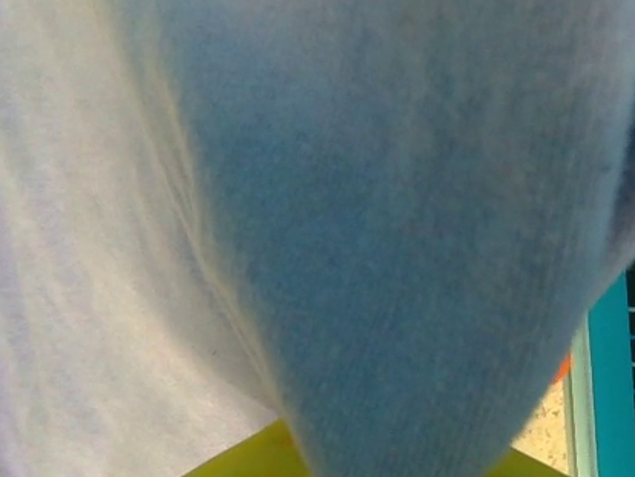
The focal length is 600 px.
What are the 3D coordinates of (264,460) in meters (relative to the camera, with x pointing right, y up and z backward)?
(-0.006, -0.027, -0.075)

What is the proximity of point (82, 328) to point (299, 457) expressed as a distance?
0.573ft

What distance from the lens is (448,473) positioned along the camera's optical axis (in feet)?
0.205

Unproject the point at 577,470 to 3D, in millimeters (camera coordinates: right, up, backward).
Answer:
(161, -144, -363)

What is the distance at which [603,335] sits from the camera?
1.235 ft

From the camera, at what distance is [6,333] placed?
0.242 meters

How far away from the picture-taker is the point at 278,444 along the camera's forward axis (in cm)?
7.9

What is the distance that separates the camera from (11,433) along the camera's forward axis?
0.810ft

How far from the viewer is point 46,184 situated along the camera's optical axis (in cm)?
22.0

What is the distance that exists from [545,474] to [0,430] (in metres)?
0.238

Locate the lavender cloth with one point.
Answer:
[333,152]

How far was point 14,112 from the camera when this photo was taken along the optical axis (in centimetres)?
22.2

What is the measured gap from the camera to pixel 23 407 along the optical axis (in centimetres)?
24.5
